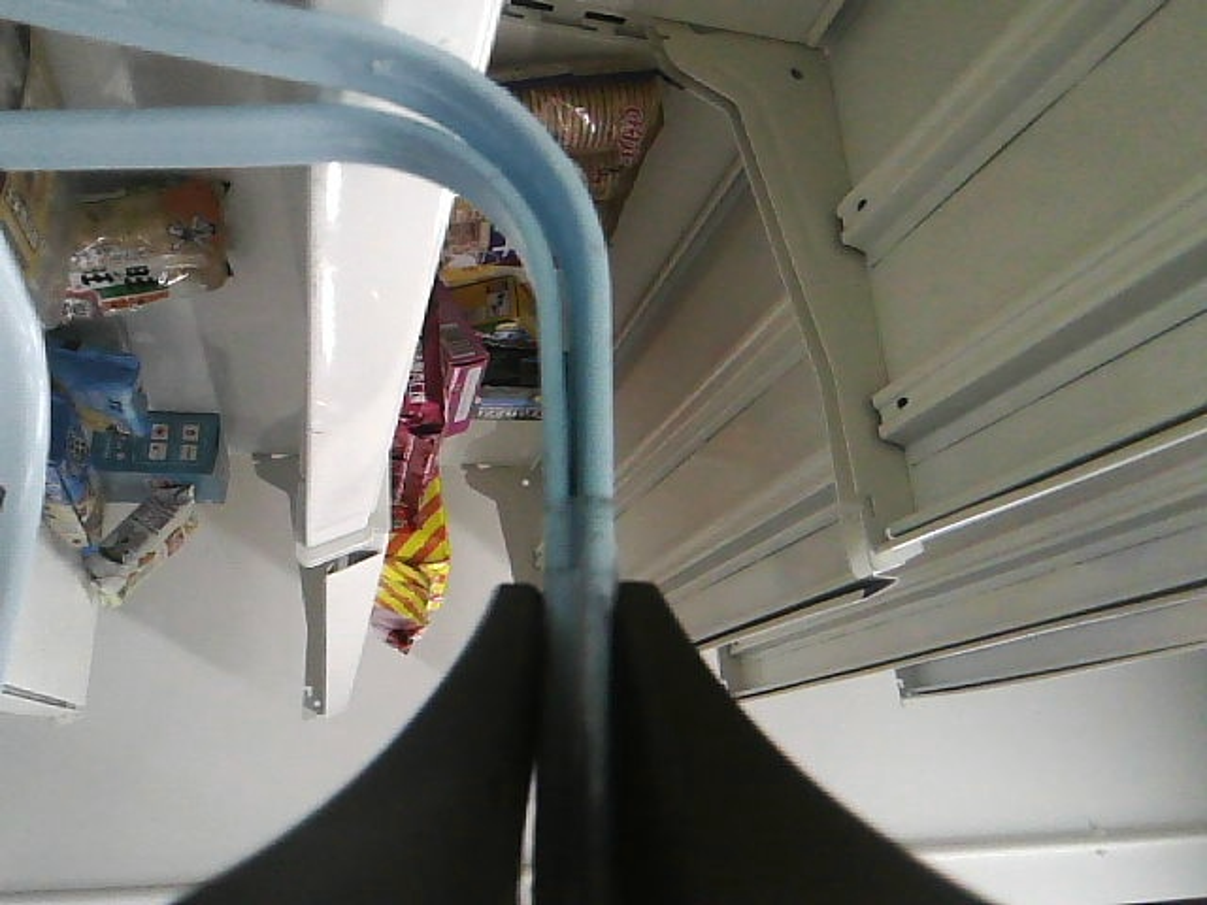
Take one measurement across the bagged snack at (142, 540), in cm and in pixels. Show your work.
Physical size ≈ 7.0 cm
Edges: (122, 520), (162, 561)
Size in the image = √((162 - 122)² + (561 - 520)²) = 57 px
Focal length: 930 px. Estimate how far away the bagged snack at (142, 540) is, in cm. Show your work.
Depth = focal length × physical size / size in the image = 930 × 7.0 / 57 = 114.2 cm
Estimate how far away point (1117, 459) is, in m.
0.364
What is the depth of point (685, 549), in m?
0.788
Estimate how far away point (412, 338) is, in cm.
26.9
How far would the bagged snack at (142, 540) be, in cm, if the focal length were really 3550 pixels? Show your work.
Depth = focal length × physical size / size in the image = 3550 × 7.0 / 57 = 436.0 cm
